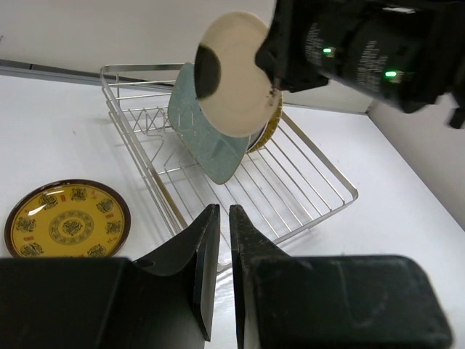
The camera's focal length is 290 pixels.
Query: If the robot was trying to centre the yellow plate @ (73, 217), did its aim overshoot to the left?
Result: no
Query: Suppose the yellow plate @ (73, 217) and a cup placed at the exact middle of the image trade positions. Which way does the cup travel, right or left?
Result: left
